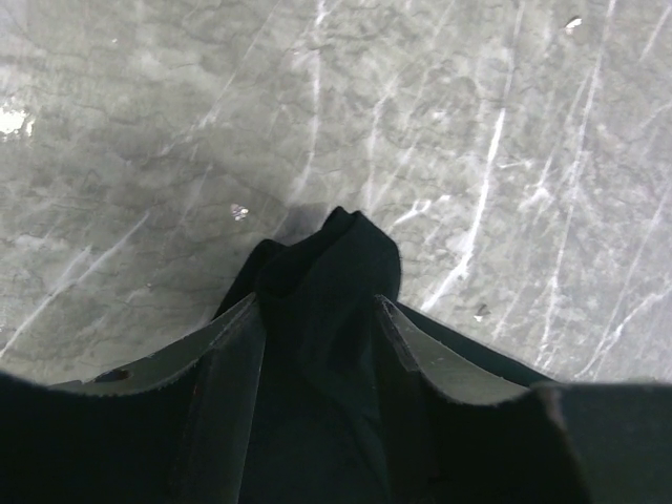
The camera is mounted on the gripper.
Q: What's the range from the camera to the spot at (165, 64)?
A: 14.0 cm
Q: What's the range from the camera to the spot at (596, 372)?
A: 39.2 cm
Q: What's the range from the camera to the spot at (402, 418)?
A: 8.1 cm
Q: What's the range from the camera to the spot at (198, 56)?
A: 14.5 cm
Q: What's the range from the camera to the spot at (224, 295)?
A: 16.7 cm
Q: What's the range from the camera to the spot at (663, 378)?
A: 51.0 cm
